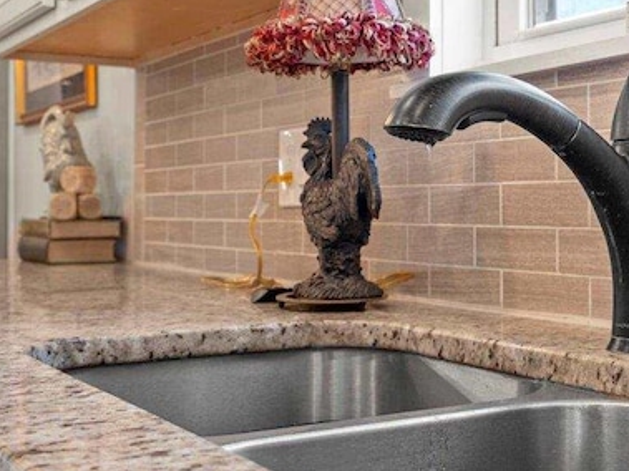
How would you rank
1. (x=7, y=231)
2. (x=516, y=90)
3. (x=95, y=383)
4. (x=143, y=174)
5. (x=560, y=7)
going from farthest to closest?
(x=7, y=231)
(x=143, y=174)
(x=560, y=7)
(x=95, y=383)
(x=516, y=90)

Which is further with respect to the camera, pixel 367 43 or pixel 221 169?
pixel 221 169

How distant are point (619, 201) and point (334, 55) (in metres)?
0.48

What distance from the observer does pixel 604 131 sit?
1128 mm

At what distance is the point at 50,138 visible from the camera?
251 centimetres

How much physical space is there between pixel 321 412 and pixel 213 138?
3.22 ft

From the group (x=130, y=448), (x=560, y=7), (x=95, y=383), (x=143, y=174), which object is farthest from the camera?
(x=143, y=174)

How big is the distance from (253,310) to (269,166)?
56cm

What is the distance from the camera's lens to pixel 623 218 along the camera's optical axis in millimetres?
891

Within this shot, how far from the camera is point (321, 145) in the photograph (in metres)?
1.34

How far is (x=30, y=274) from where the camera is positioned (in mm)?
2085

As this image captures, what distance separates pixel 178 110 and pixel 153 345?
1172mm

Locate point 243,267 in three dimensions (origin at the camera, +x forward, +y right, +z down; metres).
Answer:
(1.95, -0.14, 0.06)

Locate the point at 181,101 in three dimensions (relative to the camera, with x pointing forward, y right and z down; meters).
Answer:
(2.18, -0.29, -0.29)

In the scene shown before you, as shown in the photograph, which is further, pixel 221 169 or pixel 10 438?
pixel 221 169

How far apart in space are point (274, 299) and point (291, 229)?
0.37 meters

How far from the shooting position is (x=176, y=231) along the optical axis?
7.34 ft

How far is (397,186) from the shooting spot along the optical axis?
1474 mm

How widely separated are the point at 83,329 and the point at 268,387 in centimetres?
22

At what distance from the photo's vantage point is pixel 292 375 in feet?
3.89

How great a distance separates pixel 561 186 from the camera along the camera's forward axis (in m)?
1.18

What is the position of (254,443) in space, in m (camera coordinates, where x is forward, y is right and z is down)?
(0.70, -0.04, 0.14)

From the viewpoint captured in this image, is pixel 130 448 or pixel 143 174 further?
pixel 143 174
